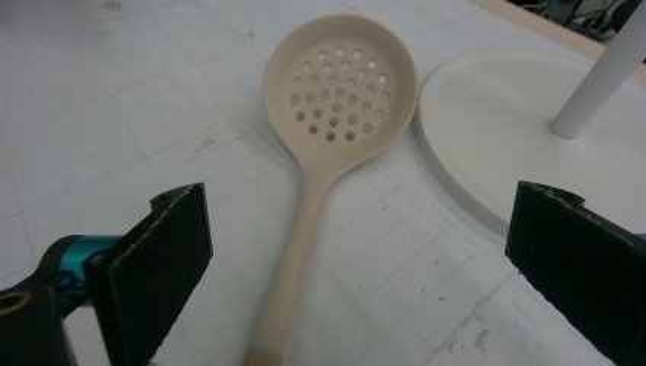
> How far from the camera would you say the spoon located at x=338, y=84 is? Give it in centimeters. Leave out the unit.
22.8
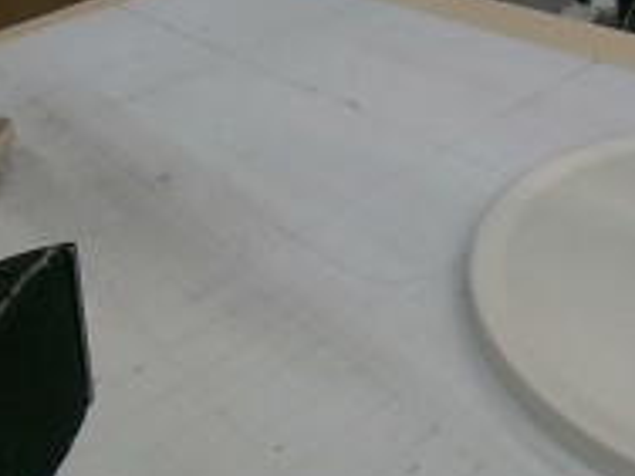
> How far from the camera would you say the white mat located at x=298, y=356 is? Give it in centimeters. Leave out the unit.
27.3
